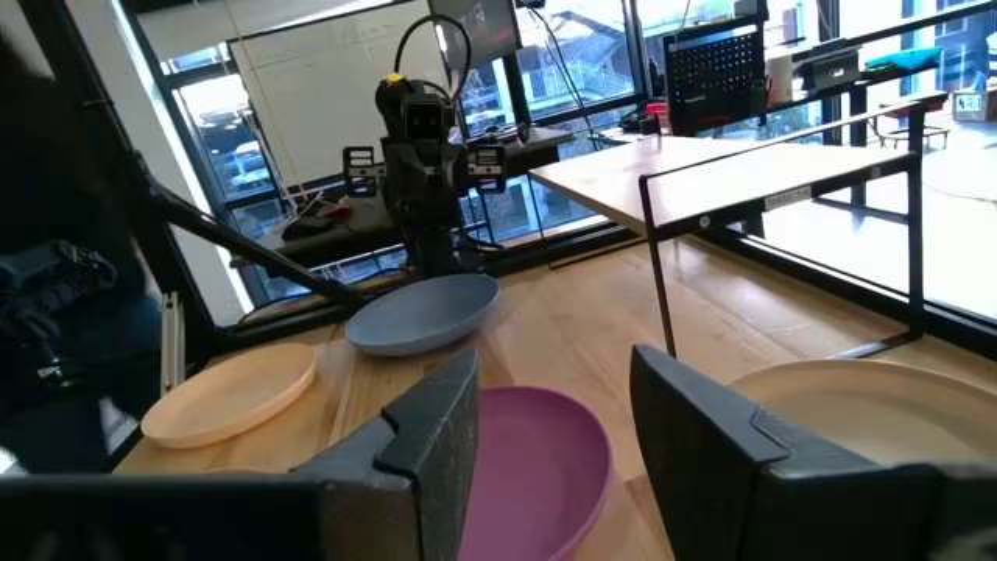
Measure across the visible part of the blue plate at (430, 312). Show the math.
Physical size ≈ 18.9 cm
Opposite edges: (350, 341), (498, 291)
Size in pixels = √((498 − 350)² + (341 − 291)²) = 156 px
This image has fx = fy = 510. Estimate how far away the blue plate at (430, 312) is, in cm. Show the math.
Distance from the camera = focal length × physical size ÷ size in pixels = 510 × 18.9 ÷ 156 = 61.8 cm
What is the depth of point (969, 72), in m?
3.15
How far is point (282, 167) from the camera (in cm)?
317.4
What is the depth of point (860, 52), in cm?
270.0
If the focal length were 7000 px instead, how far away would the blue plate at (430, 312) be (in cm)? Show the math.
Distance from the camera = focal length × physical size ÷ size in pixels = 7000 × 18.9 ÷ 156 = 848.1 cm
